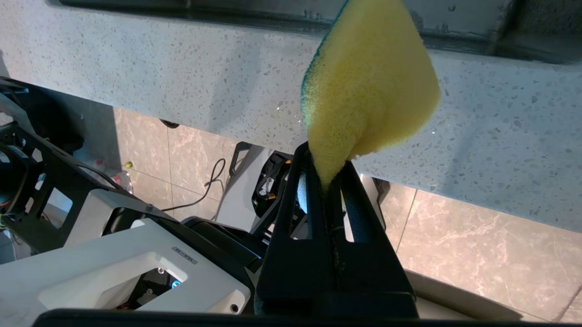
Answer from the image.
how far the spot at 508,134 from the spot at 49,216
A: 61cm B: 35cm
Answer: A
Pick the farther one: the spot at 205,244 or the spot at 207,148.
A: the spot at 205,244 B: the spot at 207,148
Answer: B
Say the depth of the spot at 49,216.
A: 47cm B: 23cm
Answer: A
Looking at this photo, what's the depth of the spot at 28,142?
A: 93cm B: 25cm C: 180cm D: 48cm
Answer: D
